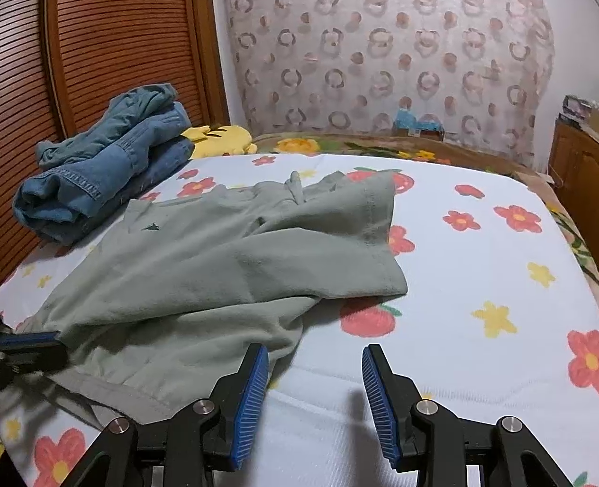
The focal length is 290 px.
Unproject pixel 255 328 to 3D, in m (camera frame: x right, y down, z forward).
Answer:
(-0.022, 0.043, 0.146)

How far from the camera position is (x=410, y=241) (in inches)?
8.81

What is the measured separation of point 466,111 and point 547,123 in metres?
0.591

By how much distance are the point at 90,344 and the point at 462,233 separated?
11.67 inches

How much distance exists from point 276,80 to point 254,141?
2.981ft

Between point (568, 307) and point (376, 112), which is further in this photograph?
point (376, 112)

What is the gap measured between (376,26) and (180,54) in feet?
4.043

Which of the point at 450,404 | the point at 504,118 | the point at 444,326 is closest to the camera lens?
the point at 450,404

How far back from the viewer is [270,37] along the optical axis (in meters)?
1.764

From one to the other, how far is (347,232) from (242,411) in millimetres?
137

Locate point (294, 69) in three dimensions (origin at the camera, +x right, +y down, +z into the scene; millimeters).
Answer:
(-51, -1236, 1867)

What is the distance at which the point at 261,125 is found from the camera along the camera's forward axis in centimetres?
221.4

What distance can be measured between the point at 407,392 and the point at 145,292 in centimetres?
15.1

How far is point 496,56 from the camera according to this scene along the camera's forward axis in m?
1.274

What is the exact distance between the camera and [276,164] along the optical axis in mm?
379

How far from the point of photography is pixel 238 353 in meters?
0.140

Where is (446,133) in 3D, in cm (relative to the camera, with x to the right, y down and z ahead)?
(94.8, -74.9, 171.1)

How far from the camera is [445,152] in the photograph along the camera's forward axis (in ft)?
3.900

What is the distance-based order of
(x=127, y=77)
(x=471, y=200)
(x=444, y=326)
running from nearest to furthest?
(x=444, y=326), (x=471, y=200), (x=127, y=77)

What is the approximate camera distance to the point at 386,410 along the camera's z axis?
0.074m

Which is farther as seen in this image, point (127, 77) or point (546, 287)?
point (127, 77)

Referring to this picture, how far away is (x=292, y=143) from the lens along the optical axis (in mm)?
1330

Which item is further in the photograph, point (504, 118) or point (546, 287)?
point (504, 118)
